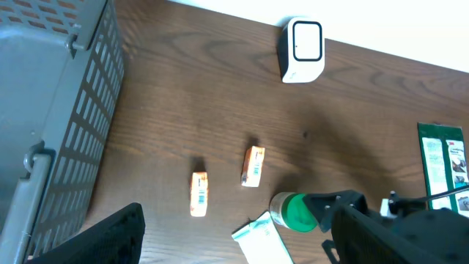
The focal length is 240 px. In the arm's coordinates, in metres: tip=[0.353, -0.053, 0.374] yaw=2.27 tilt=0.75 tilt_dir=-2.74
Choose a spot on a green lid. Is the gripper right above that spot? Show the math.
Green lid: pixel (300, 221)
Where the gripper would land: (182, 197)
Gap right in the image ≈ 0.190 m
Gap up in the image ≈ -0.036 m
Image right, in the arm's axes = (cos(yaw), sin(yaw)) = (cos(2.27), sin(2.27)) = (-0.644, 0.765)
Image up, in the arm's axes = (-sin(yaw), cos(yaw)) = (-0.765, -0.644)
Move = gap right × image right + gap up × image up = 0.190 × (-0.644, 0.765) + (-0.036) × (-0.765, -0.644) = (-0.095, 0.169) m
New position = tip + move = (0.353, -0.053) + (-0.095, 0.169) = (0.258, 0.116) m
Distance to move = √((-0.095)² + 0.169²) = 0.194 m
Lined up (within 0.02 m)? 0.194 ≥ 0.02, so no
